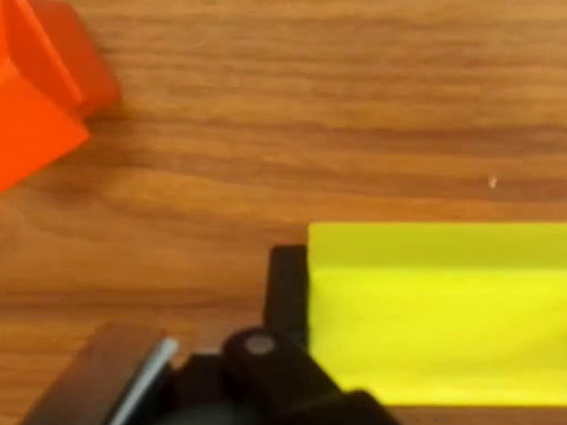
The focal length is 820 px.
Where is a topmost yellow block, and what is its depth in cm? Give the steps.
Position in the image: (472, 339)
Opposite edges: (471, 406), (472, 224)
Size in the image = √((472 - 471)² + (406 - 224)²) = 182 px
Actual size ≈ 3.8 cm
Distance from the camera = focal length × actual size / size in the image = 820 × 3.8 / 182 = 17.1 cm
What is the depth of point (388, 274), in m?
0.15
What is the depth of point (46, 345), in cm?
23.7
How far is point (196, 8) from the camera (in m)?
0.22
